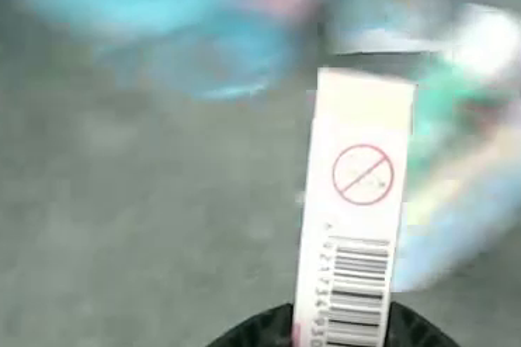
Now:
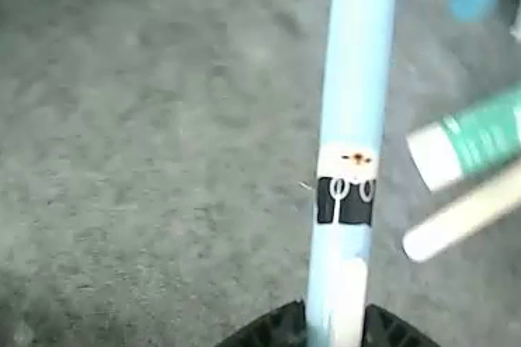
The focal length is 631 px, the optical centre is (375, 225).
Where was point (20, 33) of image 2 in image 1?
out of view
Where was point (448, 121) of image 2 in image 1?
hidden
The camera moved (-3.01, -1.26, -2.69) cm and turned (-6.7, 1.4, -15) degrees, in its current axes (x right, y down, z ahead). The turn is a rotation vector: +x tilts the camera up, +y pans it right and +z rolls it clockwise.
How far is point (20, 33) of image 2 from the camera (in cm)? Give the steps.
Match in image 1: out of view, so can't triangulate
Depth ≈ 21.1 cm
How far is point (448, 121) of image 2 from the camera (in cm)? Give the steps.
Match in image 1: hidden, so can't triangulate
Depth ≈ 21.9 cm
